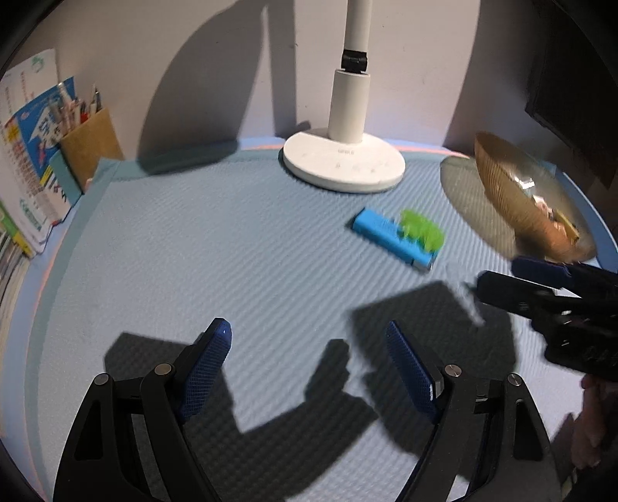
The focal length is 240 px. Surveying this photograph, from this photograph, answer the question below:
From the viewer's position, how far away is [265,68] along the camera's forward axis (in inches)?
10.00

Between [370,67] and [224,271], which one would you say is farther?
[370,67]

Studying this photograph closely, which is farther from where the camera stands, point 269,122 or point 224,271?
point 269,122

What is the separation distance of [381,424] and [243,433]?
83 millimetres

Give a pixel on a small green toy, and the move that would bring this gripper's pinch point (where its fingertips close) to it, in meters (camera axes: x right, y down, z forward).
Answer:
[422,228], offset (0.100, -0.060, 0.055)

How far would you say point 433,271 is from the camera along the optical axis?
0.19 metres

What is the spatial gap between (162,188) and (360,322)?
0.26 meters

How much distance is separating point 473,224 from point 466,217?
0.01 m

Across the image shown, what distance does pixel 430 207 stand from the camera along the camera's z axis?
0.784 ft

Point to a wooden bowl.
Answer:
(518,197)

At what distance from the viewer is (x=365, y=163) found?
0.837ft

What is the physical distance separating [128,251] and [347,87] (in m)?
0.30

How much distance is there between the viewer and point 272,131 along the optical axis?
1.113 ft

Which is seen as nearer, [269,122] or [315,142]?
[315,142]

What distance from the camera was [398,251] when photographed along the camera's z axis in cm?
19.0

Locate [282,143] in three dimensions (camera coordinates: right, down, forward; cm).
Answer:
(-3.5, -16.6, 31.8)

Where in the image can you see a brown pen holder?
(90, 148)

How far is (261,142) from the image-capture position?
330 millimetres

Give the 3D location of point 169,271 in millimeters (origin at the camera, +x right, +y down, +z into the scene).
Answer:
(-112, 11, 173)

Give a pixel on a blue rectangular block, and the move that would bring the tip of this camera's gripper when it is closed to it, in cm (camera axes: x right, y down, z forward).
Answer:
(389,236), offset (7.1, -5.3, 6.1)

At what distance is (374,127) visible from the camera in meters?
0.34
